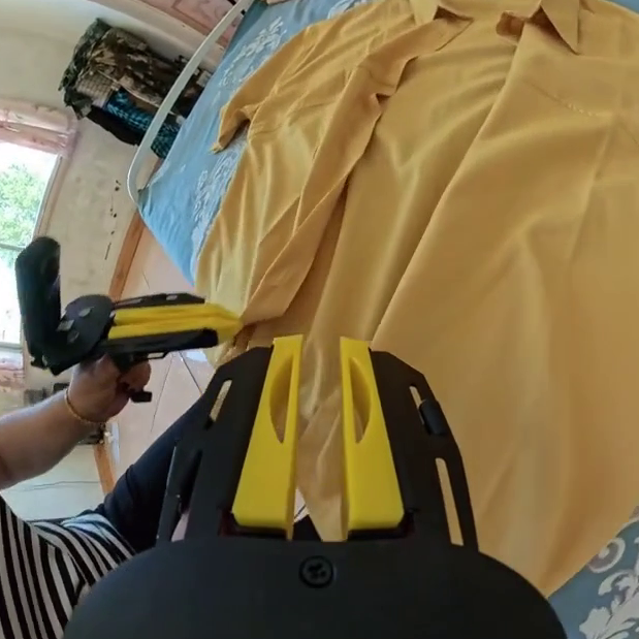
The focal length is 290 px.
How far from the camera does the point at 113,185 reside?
254.6 cm

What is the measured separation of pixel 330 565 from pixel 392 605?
14mm

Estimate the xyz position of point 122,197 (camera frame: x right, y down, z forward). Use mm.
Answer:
(-2198, -1425, 2684)

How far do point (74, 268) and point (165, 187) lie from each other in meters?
2.997

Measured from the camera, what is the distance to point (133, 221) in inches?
113.08

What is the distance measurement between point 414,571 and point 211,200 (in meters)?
0.671

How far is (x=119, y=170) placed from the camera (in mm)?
2504

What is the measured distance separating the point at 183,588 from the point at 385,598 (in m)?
0.037

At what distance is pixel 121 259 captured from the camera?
3.003 m

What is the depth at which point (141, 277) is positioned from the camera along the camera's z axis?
271.2cm

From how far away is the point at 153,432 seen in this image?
6.688 ft

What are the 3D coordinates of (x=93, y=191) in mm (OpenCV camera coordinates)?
(-2435, -1461, 2431)

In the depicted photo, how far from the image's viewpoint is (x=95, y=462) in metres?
2.821

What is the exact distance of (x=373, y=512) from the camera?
57mm

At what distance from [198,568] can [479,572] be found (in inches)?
2.18

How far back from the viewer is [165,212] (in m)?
0.761

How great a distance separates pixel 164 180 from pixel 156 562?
104.4cm

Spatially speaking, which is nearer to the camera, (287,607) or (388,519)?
(287,607)

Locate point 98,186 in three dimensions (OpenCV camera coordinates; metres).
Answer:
(-2.375, -1.513, 2.441)
